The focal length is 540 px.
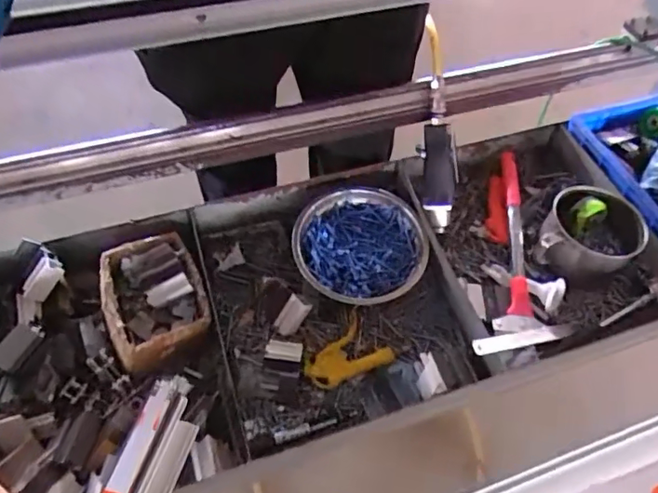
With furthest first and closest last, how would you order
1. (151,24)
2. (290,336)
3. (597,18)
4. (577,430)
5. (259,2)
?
(577,430) > (597,18) > (290,336) > (259,2) > (151,24)

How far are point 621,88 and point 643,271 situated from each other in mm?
624

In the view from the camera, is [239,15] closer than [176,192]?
Yes

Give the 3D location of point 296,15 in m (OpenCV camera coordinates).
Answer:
(-0.043, -0.309, 0.729)

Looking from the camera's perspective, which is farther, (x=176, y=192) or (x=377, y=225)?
(x=176, y=192)

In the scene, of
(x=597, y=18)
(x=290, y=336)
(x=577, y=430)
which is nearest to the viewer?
(x=290, y=336)

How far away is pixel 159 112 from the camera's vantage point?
3.864 ft

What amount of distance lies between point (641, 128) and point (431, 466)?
2.640ft

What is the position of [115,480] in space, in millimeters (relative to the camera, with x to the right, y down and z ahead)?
(-214, 236, 561)

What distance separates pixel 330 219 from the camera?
2.887 ft

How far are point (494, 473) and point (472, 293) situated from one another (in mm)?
551

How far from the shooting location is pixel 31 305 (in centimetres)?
77.3

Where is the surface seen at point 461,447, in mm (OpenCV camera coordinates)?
(293, 445, 1185)

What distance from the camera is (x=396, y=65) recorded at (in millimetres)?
871

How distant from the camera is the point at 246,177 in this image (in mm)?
1102

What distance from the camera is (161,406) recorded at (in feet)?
1.983

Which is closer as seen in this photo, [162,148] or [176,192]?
[162,148]

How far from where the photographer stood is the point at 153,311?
0.788 meters

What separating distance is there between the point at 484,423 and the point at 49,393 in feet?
2.883

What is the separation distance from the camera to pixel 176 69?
81.8 centimetres

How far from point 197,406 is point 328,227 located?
0.334 metres

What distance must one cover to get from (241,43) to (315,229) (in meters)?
0.311

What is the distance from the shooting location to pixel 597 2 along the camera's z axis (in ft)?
2.966
